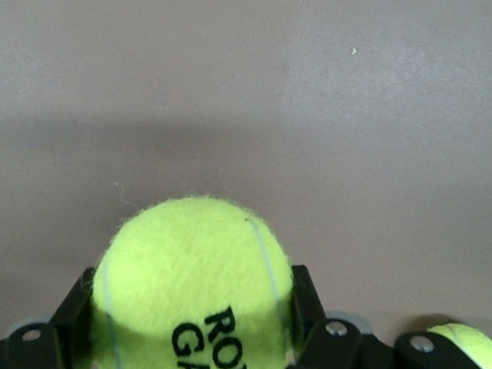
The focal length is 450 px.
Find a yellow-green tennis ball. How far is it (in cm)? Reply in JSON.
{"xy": [193, 281], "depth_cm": 11.7}
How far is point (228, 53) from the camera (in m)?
0.361
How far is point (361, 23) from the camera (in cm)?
34.8
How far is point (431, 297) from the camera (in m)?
0.349
